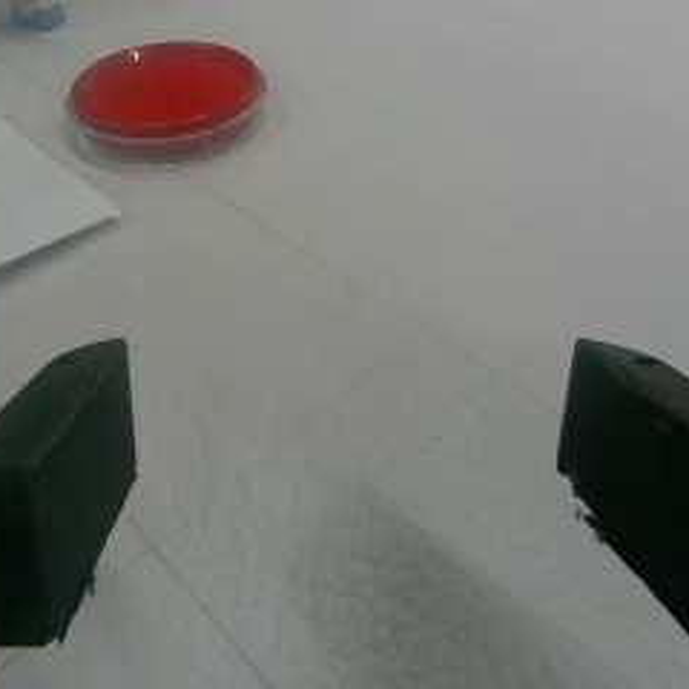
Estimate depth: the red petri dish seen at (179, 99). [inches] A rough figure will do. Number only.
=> 10
